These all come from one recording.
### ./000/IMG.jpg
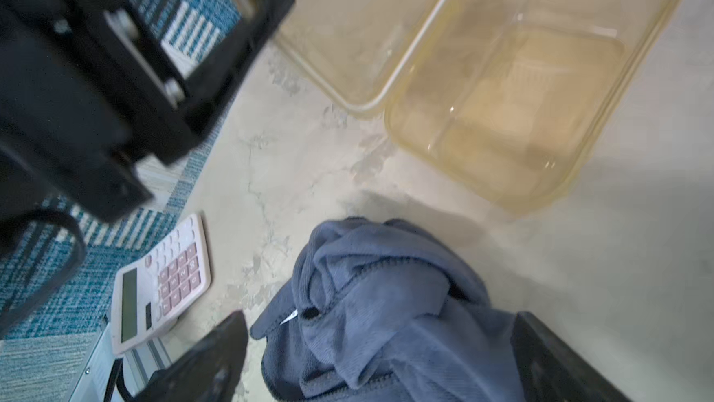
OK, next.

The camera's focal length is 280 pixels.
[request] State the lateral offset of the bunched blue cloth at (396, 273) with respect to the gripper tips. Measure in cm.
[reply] 0.8 centimetres right
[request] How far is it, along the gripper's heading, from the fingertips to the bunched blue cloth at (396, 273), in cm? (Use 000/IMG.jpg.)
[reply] about 5.9 centimetres
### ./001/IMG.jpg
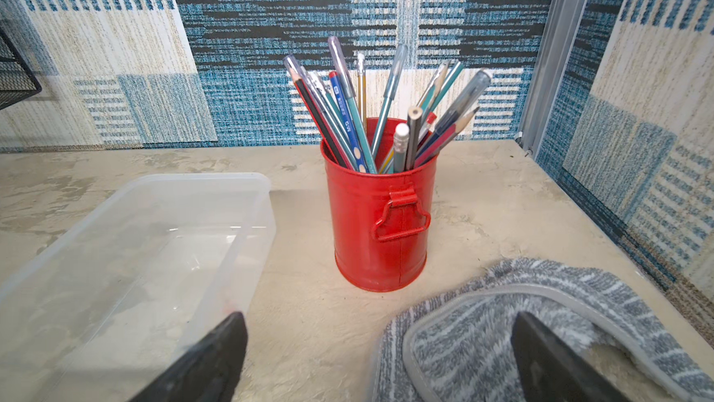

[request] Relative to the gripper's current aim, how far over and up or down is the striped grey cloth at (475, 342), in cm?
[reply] 6.1 centimetres right and 8.3 centimetres down
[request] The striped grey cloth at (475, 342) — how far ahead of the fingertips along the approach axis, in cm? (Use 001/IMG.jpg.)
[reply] about 5.4 centimetres
